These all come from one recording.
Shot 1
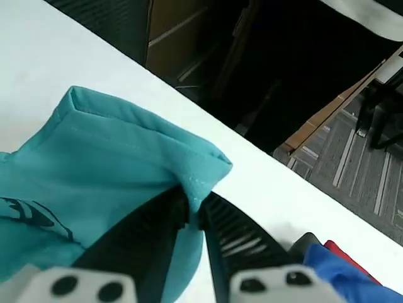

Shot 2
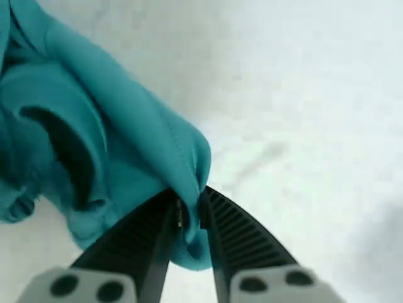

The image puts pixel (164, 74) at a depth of 6 in.
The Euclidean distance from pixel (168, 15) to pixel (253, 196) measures 5 in.
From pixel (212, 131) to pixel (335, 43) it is 3 in.
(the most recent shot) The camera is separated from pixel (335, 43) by 6 in.
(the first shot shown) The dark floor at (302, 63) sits 34 in from the camera.
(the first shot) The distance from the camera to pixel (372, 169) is 62 in.
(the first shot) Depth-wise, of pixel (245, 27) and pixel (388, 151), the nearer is pixel (245, 27).
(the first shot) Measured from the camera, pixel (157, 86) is 20 in away.
